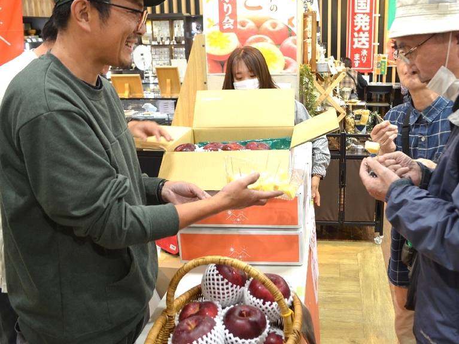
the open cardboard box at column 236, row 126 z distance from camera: 1.85 m.
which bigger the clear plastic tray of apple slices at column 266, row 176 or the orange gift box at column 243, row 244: The orange gift box.
